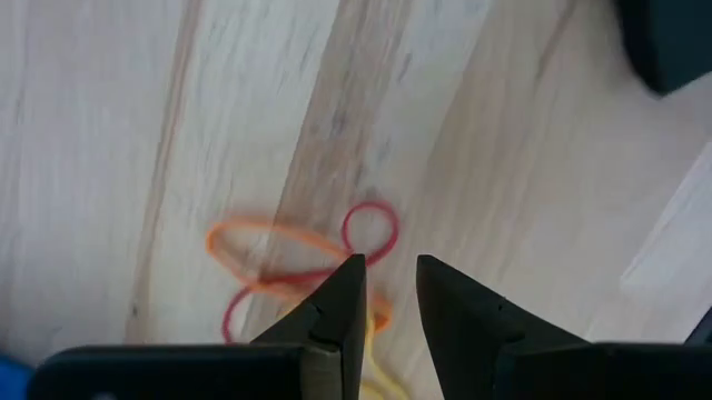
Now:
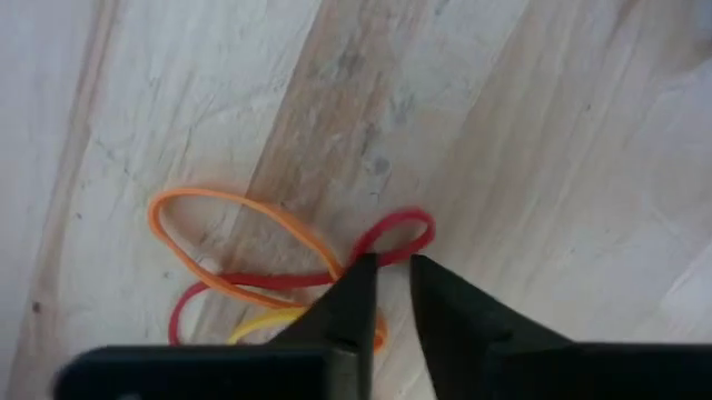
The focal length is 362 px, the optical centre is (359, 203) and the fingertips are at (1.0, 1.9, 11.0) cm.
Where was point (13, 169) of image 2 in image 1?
[118, 215]
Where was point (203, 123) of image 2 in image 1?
[241, 171]
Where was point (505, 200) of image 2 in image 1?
[470, 208]
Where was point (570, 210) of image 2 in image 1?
[523, 213]
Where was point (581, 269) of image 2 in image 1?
[541, 258]
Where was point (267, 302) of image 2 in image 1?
[297, 297]
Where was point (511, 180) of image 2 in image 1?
[472, 193]
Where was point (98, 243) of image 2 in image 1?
[174, 263]
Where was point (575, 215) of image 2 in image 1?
[528, 216]
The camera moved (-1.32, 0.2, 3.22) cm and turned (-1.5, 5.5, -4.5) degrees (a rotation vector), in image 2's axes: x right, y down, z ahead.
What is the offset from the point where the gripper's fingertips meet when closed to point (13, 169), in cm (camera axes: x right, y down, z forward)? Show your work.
In image 1: (118, 215)
Lens distortion: small
Corrected for the turn = (118, 215) rotated by (1.5, -5.5, 4.5) degrees = (64, 184)
Shift in x = 64 - 13 = 51 px
Pixels from centre = 64 - 359 = -295 px
Depth = (focal length * move right - pixels from centre * move ahead) / shift = (362 * (-1.32) - (-295) * 3.22) / 51 = (-477.84 - (-949.9)) / 51 = 472.06 / 51 = 9.3 cm
Right of the camera = (x - centre x) * depth / focal length = (13 - 359) * 9.3 / 362 = -8.9 cm
Down from the camera = (y - centre y) * depth / focal length = (169 - 203) * 9.3 / 362 = -0.9 cm
Offset = (right, down, depth) - fingertips = (-8.9, -0.9, 9.3) - (1.0, 1.9, 11.0) = (-9.9, -2.8, -1.7) cm
Between the fingers? no
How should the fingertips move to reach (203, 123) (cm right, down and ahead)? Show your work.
In image 1: (241, 171)
Lens distortion: small
Corrected for the turn = (241, 171) rotated by (1.5, -5.5, 4.5) degrees = (204, 149)
Shift in y = 149 - 123 = 26 px
Pixels from centre = 149 - 203 = -54 px
Depth = (focal length * move down - pixels from centre * move ahead) / shift = (362 * 0.2 - (-54) * 3.22) / 26 = (72.4 - (-173.88)) / 26 = 246.28 / 26 = 9.5 cm
Right of the camera = (x - centre x) * depth / focal length = (203 - 359) * 9.5 / 362 = -4.1 cm
Down from the camera = (y - centre y) * depth / focal length = (123 - 203) * 9.5 / 362 = -2.1 cm
Offset = (right, down, depth) - fingertips = (-4.1, -2.1, 9.5) - (1.0, 1.9, 11.0) = (-5.1, -4.0, -1.5) cm
Between the fingers? no
